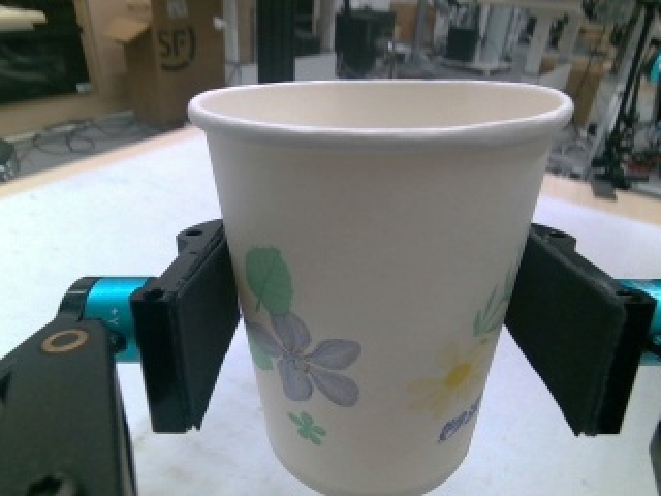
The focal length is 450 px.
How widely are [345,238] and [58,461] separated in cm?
4.3

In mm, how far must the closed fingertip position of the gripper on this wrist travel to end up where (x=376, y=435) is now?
40

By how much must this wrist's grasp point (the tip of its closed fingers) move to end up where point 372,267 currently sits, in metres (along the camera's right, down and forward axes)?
(-0.003, -0.004, -0.047)

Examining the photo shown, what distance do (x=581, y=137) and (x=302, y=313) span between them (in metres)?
3.126

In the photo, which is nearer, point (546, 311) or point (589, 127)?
point (546, 311)

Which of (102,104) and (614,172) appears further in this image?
(102,104)

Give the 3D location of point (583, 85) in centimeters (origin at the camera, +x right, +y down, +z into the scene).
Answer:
(160.2, -102.8, 282.0)

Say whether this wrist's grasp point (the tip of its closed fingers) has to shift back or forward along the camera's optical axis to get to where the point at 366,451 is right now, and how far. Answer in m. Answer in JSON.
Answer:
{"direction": "back", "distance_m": 0.025}

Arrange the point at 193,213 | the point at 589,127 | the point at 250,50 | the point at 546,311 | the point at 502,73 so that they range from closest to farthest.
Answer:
the point at 546,311 → the point at 193,213 → the point at 250,50 → the point at 589,127 → the point at 502,73

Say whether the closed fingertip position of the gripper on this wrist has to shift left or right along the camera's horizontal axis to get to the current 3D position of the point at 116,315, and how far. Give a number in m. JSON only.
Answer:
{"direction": "left", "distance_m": 0.046}

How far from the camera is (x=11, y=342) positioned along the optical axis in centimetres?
20.8

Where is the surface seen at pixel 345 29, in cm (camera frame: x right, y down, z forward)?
(13.0, -184.3, 377.7)

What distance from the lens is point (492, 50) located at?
4749mm

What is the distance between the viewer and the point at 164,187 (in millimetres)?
360

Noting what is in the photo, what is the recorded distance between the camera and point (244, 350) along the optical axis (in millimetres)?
213

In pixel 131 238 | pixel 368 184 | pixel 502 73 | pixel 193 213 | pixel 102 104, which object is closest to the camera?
pixel 368 184

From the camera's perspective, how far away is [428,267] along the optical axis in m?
0.067

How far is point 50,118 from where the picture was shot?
2368 mm

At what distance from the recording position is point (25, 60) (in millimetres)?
2194

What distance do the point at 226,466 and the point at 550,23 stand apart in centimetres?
261.2

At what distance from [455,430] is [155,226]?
0.265 metres

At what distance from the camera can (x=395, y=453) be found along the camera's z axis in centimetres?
8.9

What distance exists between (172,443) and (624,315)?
0.528 ft

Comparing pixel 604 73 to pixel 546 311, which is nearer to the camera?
pixel 546 311

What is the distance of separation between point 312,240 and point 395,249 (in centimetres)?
1.2

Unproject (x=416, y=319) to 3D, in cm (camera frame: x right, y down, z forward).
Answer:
(1.4, 1.1, 7.2)

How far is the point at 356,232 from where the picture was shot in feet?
0.211
